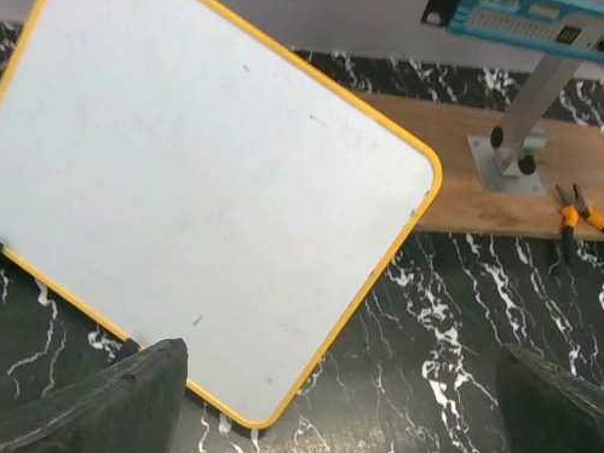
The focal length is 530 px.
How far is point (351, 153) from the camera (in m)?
0.40
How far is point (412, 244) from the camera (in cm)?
63.3
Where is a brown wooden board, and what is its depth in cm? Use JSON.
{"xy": [467, 210], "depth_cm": 67.3}
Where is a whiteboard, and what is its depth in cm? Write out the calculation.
Position in the image: (190, 181)
Edges: (12, 59), (358, 302)
Apparent size = √((358 - 12)² + (302 - 59)²) = 423 px
True size ≈ 34.5 cm
Distance = focal length × true size / apparent size = 530 × 34.5 / 423 = 43.2 cm
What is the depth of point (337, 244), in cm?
40.9
